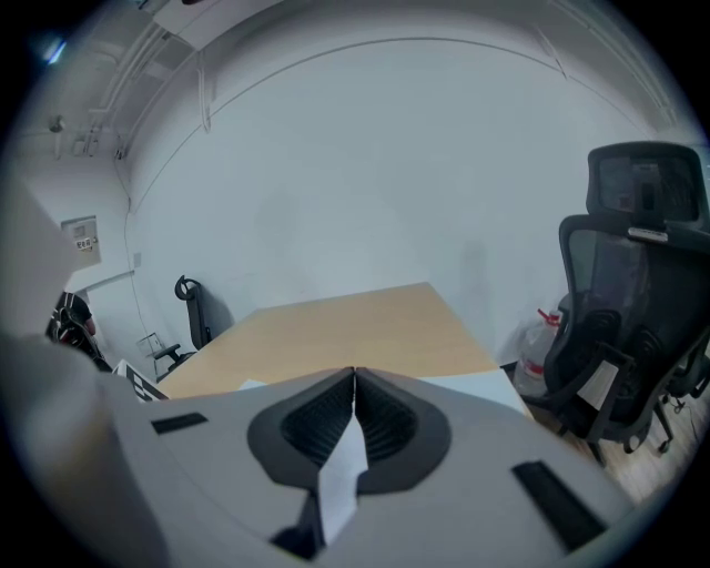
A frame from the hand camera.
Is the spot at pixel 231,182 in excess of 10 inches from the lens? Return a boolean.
True
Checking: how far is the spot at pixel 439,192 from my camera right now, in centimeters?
64.9 centimeters
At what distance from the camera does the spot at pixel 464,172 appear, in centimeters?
60.6 centimeters
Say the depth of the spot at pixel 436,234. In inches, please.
27.7 inches
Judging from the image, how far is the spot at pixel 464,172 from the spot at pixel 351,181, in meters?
0.523 meters
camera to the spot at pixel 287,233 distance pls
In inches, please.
30.9 inches
